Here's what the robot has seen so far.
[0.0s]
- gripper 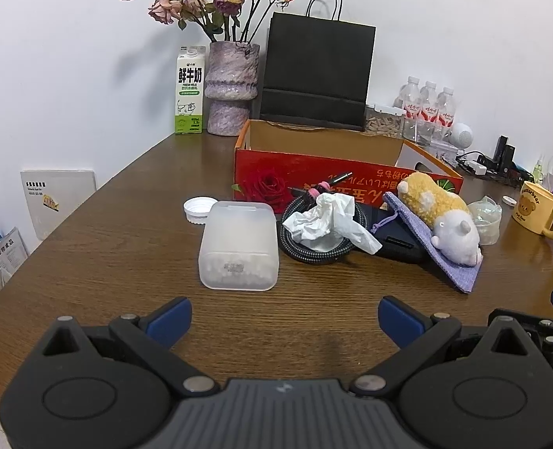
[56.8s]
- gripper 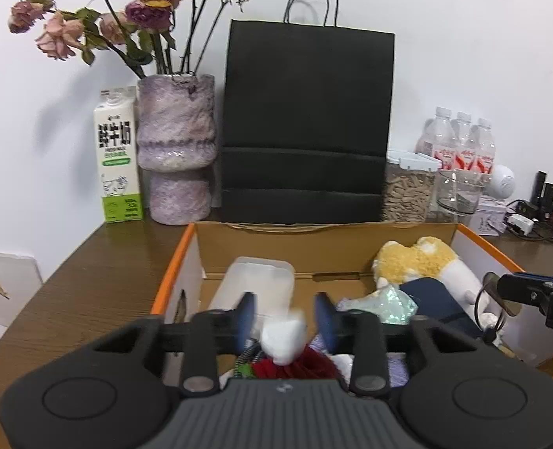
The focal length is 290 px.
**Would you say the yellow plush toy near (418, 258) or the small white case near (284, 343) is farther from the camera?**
yellow plush toy

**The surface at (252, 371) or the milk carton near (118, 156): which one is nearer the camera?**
surface at (252, 371)

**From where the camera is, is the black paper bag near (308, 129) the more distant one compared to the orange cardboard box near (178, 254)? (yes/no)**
yes

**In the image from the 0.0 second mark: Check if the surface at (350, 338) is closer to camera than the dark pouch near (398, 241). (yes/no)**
yes

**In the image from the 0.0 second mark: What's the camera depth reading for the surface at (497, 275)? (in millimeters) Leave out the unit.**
285

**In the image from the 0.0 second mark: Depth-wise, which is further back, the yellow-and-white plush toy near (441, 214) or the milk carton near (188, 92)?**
milk carton

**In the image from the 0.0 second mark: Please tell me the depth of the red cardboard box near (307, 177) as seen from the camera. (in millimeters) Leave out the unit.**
368

